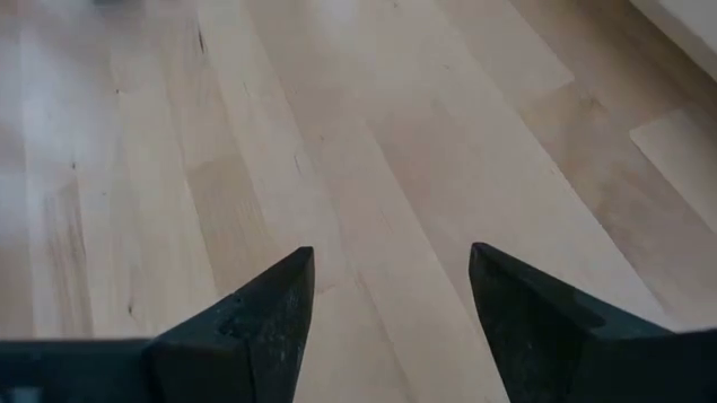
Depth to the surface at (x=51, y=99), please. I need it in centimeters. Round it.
~35 cm
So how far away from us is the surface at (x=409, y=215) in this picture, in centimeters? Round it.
~24 cm
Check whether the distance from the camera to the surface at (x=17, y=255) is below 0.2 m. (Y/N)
N
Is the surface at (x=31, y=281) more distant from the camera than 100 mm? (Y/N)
Y
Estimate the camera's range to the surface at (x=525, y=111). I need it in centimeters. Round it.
~25 cm
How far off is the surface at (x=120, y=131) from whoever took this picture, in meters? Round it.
~0.31 m
